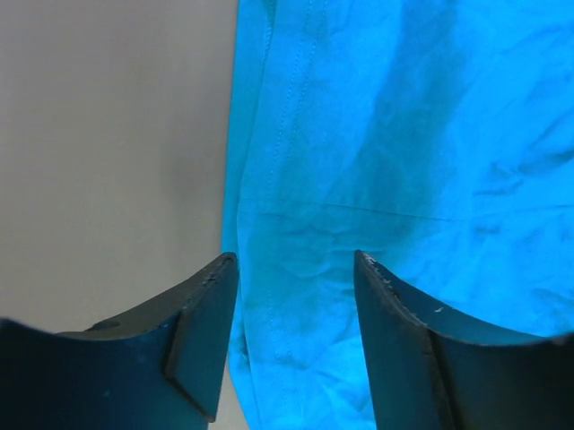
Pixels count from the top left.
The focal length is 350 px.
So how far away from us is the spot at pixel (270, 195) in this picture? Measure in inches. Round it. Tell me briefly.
7 inches from the camera.
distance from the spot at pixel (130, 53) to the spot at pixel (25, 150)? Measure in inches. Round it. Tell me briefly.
It comes to 3 inches.
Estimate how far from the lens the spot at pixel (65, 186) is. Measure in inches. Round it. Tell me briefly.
Close to 6 inches.
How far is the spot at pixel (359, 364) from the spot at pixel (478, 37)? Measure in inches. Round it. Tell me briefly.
Somewhere around 6 inches.
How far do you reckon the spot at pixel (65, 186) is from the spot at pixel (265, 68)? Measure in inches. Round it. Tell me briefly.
It comes to 4 inches.
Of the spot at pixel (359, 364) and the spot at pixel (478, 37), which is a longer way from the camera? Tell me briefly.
I'd go with the spot at pixel (359, 364).
